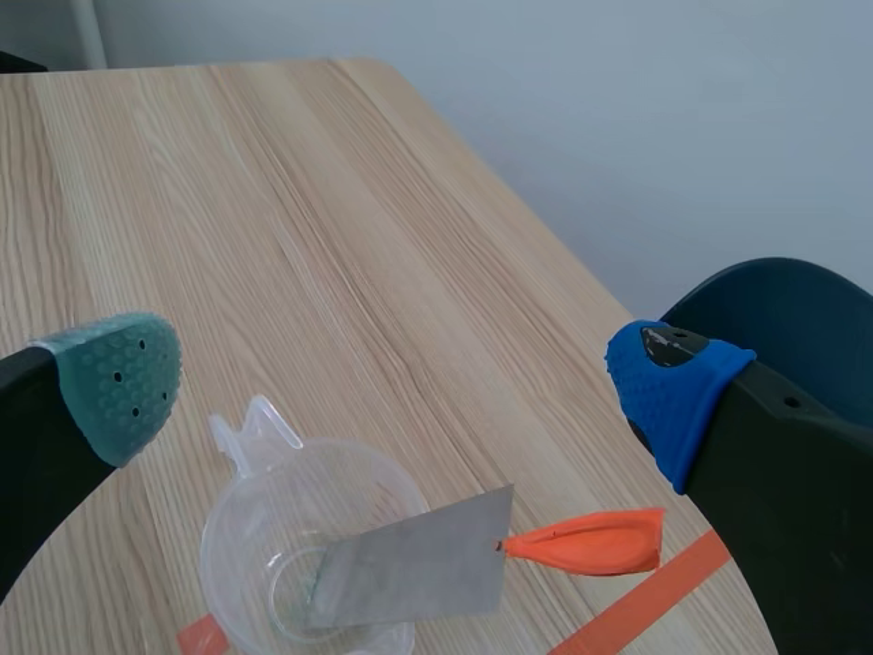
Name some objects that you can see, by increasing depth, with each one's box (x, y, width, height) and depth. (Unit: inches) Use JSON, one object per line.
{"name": "orange handled metal scraper", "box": [307, 486, 356, 142], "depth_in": 7.7}
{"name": "clear plastic measuring cup", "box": [199, 396, 228, 259], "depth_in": 10.0}

